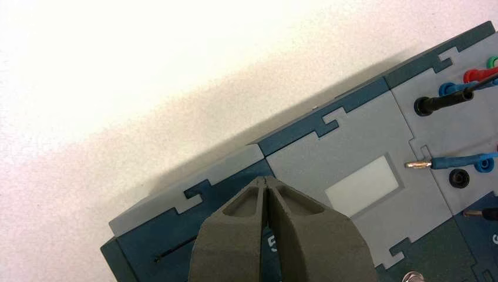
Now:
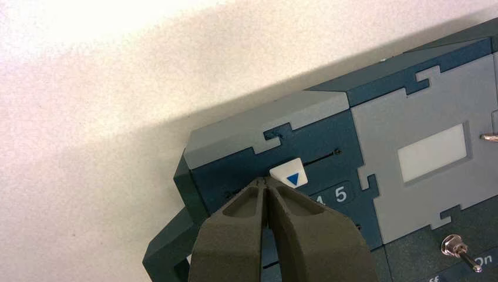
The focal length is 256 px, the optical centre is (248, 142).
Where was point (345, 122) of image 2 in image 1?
[263, 171]
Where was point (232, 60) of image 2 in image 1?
[177, 128]
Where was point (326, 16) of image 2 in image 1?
[258, 78]
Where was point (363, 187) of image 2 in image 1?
hidden
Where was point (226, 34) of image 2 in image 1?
[169, 107]
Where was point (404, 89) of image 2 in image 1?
[314, 132]
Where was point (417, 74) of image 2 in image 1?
[324, 118]
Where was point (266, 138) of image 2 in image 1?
[187, 197]
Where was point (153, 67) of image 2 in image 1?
[106, 145]
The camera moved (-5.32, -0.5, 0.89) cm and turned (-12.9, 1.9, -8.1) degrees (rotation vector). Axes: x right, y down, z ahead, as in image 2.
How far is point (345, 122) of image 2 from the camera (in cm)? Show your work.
Same point in image 1: (263, 171)
Lens distortion: small
With the camera's turn undone = (263, 171) rotated by (12.9, -1.9, 8.1) degrees = (254, 115)
Parallax in x = 254 - 345 = -91 px
Pixels from centre = 254 - 248 = 6 px
Depth = (focal length · move right - pixels from centre · move ahead) / parallax = (256 · (-5.32) - 6 · 0.89) / (-91) = (-1361.92 - 5.34) / (-91) = -1367.26 / (-91) = 15.0 cm
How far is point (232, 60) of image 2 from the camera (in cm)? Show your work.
Same point in image 1: (177, 128)
Lens distortion: small
With the camera's turn undone = (177, 128) rotated by (12.9, -1.9, 8.1) degrees = (171, 57)
Parallax in x = 171 - 232 = -61 px
Pixels from centre = 171 - 248 = -77 px
Depth = (focal length · move right - pixels from centre · move ahead) / parallax = (256 · (-5.32) - (-77) · 0.89) / (-61) = (-1361.92 - (-68.53)) / (-61) = -1293.39 / (-61) = 21.2 cm
